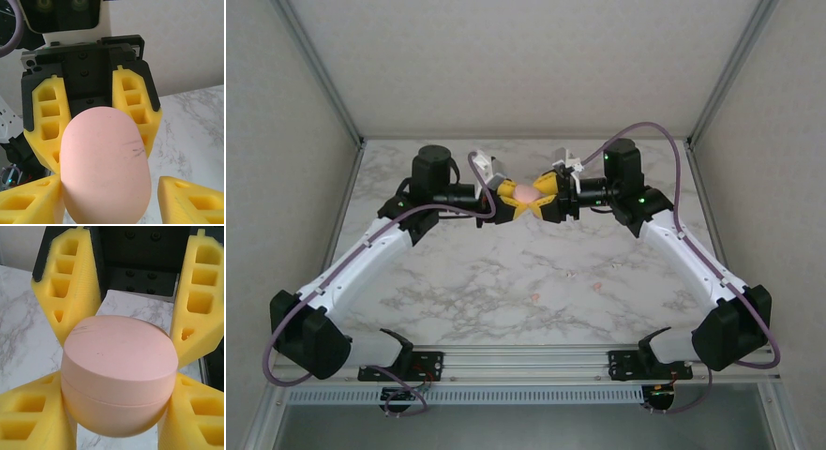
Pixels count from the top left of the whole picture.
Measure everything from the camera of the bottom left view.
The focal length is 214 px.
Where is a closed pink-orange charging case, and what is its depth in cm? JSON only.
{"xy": [119, 374], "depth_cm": 6.0}
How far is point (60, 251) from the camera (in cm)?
11.2
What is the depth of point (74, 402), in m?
0.066
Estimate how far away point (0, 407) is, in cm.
6.0
